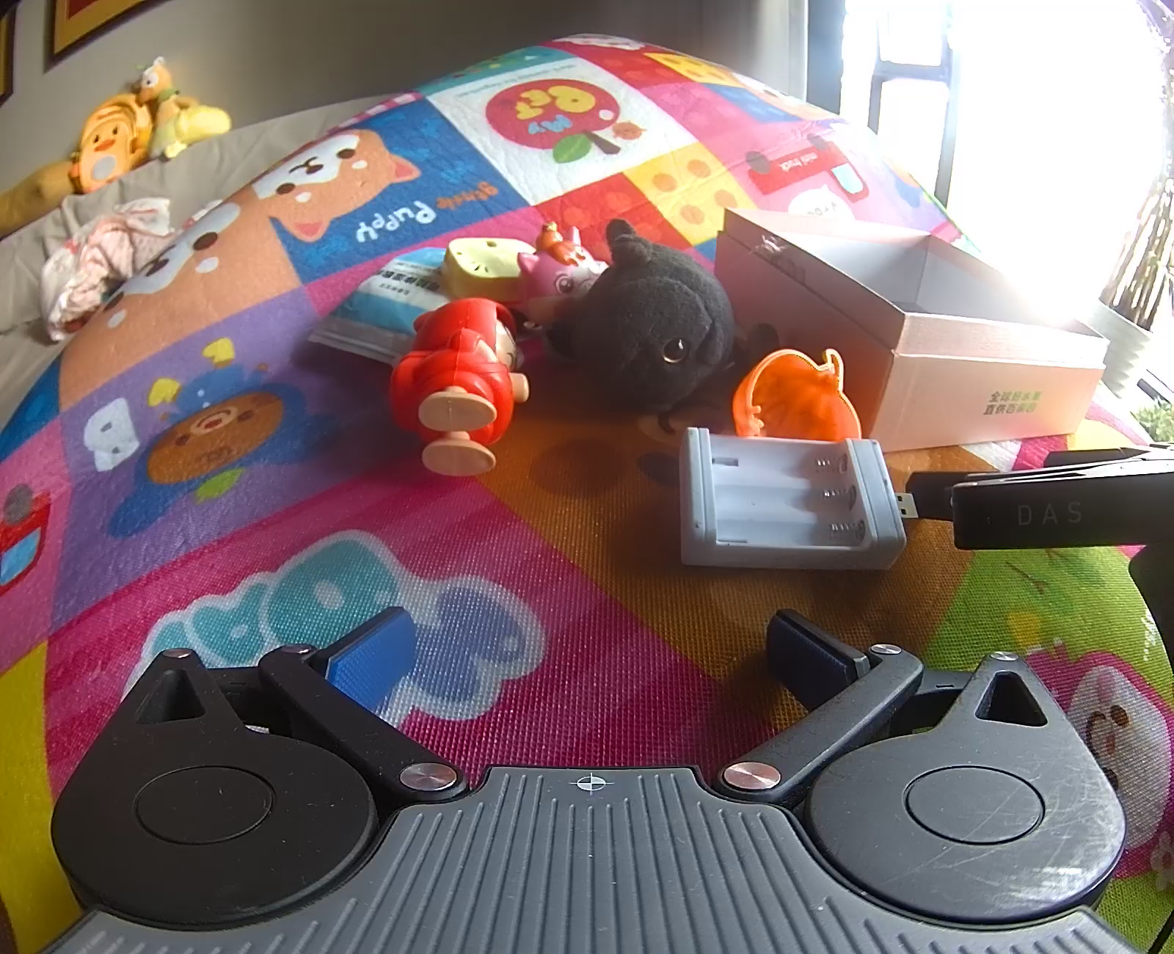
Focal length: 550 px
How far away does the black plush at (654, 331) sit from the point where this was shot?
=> 20.9 centimetres
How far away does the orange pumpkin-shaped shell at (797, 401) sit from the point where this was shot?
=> 20.1 centimetres
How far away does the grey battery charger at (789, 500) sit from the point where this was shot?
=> 18.3 centimetres
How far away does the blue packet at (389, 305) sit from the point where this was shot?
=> 26.8 centimetres
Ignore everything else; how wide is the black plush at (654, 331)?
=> 6.5 centimetres
